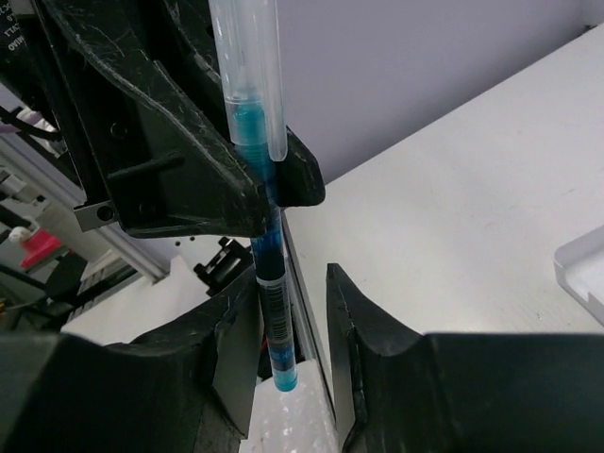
The lateral offset of the blue pen @ <246, 33> from the gripper fingertips is 0.3 inches left.
Along the camera's viewing axis, the blue pen @ <246, 33> is 3.1 inches out.
